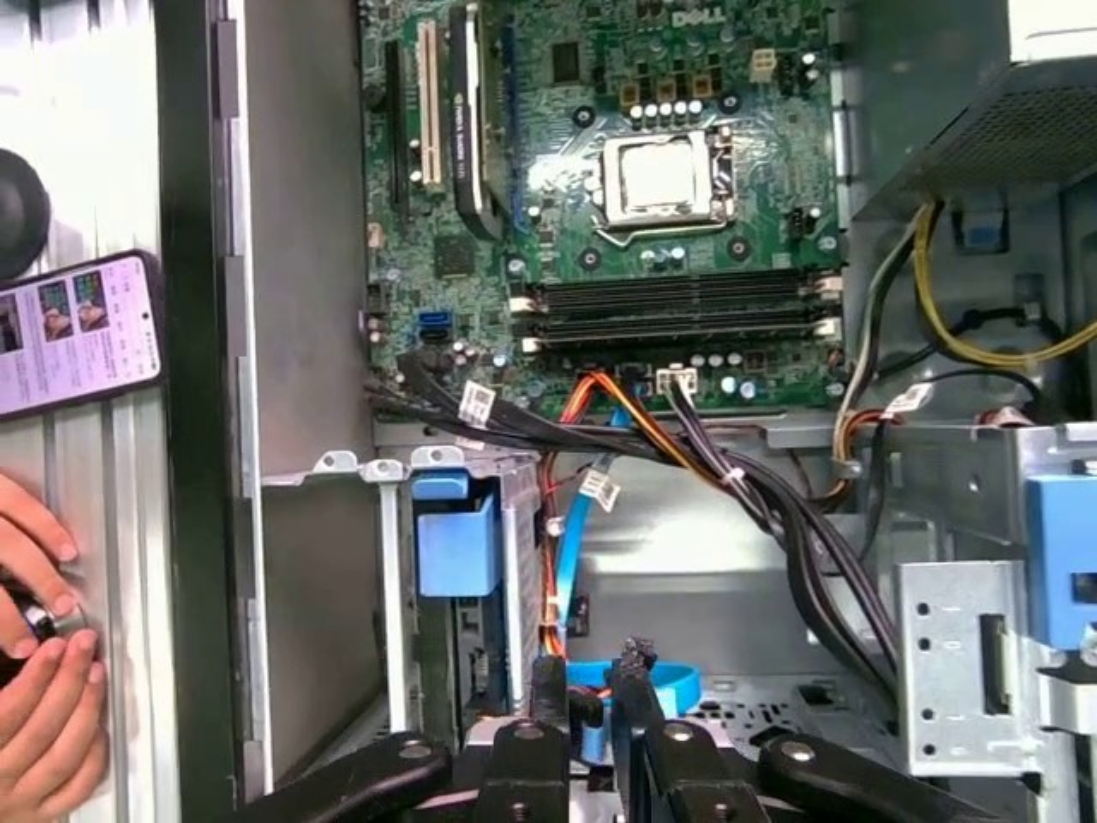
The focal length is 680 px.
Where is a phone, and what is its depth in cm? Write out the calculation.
Position in the image: (81, 342)
Opposite edges: (64, 270), (90, 398)
Span in the image = sqrt((90 - 64)^2 + (398 - 270)^2) = 131 px
True span: about 7.7 cm
Distance = focal length * true span / span in the image = 680 * 7.7 / 131 = 40.0 cm
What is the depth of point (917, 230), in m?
0.32
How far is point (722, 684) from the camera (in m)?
0.35
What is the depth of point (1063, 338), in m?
0.33
